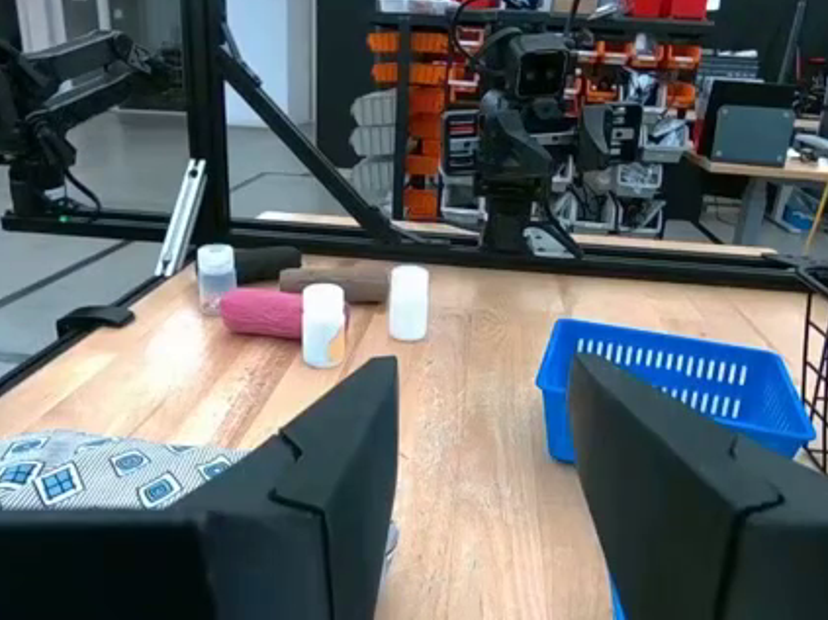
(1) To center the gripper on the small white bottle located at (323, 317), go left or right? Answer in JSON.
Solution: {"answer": "left"}
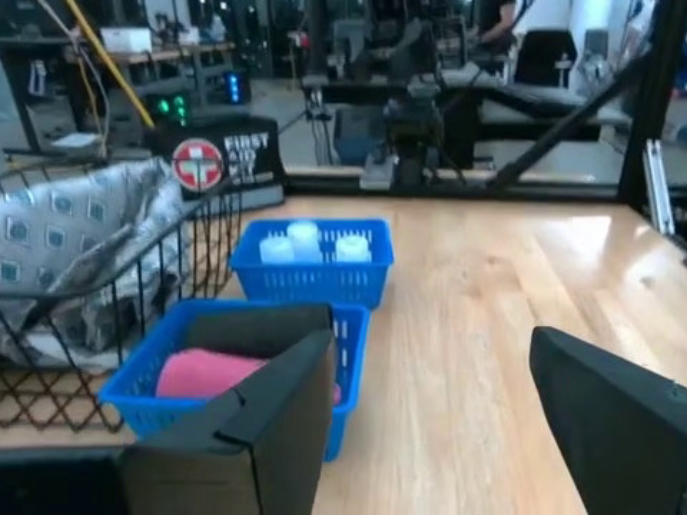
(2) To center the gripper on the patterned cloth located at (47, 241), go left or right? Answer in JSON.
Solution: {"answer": "left"}
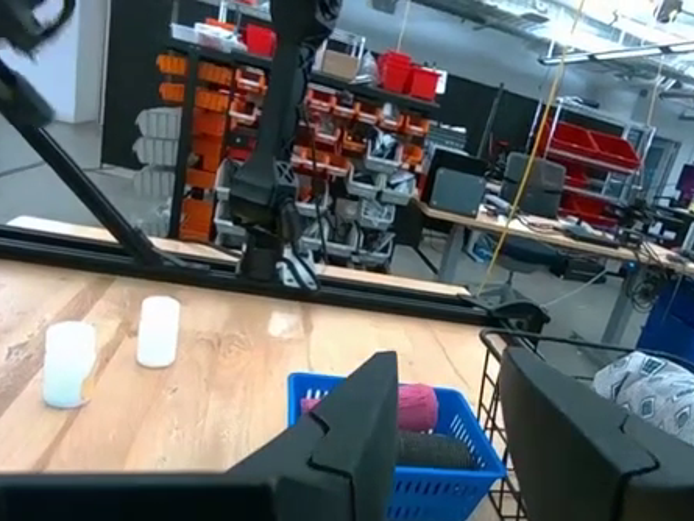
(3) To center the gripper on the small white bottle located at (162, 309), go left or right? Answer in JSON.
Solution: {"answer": "left"}
